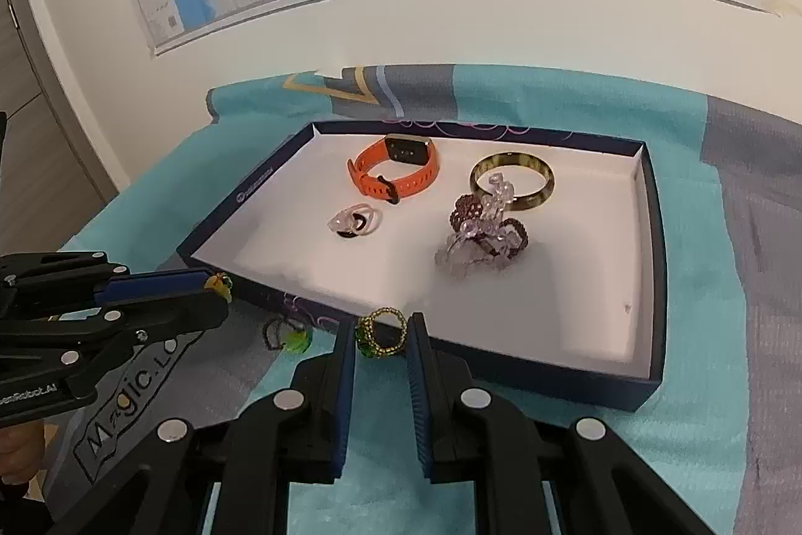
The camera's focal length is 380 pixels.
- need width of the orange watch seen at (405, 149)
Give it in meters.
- around 0.068 meters
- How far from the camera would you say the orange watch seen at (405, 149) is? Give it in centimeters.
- around 30.3 centimeters
